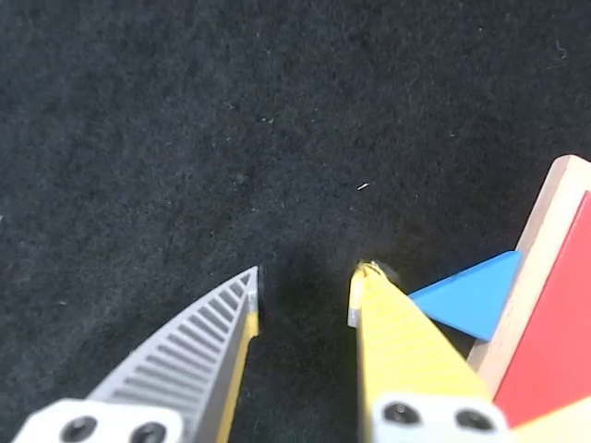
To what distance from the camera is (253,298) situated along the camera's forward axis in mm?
121

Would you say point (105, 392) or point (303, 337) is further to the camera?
point (303, 337)

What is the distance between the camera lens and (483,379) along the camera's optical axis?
0.481 feet

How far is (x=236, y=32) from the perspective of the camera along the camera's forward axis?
148 millimetres

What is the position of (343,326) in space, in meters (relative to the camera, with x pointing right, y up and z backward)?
(0.020, -0.039, -0.147)

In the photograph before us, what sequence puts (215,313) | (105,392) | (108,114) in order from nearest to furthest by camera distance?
1. (105,392)
2. (215,313)
3. (108,114)

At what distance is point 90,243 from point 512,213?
149mm

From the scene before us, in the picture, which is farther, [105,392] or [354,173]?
[354,173]

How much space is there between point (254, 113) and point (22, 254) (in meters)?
0.090

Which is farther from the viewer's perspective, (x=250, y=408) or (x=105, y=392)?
(x=250, y=408)

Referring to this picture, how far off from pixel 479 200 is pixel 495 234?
14 millimetres

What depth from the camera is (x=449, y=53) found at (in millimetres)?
154

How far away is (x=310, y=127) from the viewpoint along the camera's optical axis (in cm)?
14.9

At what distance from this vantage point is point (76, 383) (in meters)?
0.139

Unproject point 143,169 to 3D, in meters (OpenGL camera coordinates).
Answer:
(-0.048, 0.016, -0.143)

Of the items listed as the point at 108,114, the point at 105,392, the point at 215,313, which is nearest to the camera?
the point at 105,392

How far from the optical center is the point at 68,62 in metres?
0.142

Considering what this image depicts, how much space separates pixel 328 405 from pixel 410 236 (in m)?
0.066

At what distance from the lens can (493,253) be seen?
0.153 meters

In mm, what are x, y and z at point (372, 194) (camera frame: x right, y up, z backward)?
(31, 8, -150)

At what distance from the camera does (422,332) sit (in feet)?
0.337

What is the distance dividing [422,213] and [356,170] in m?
0.028

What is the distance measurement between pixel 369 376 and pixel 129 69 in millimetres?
123
